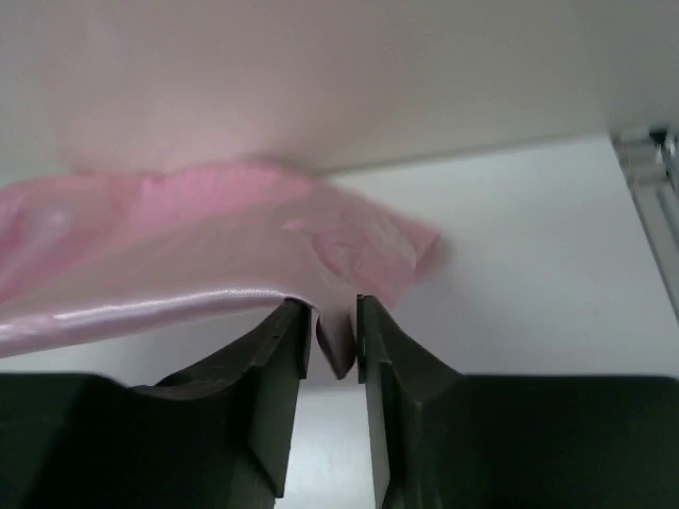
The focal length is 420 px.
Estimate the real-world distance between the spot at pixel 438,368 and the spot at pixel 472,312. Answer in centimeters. I'd say 38.9 centimeters.
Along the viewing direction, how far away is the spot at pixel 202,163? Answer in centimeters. Looks like 54.8 centimeters.
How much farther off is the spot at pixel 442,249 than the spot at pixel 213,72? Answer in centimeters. by 8.7 centimeters
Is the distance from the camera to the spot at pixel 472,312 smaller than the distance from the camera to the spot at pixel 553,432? no
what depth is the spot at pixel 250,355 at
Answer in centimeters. Maybe 9.1 centimeters.
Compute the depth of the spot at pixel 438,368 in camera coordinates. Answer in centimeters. Estimated at 8.3 centimeters.
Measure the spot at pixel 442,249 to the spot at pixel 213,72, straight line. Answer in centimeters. Just about 31.0 centimeters.
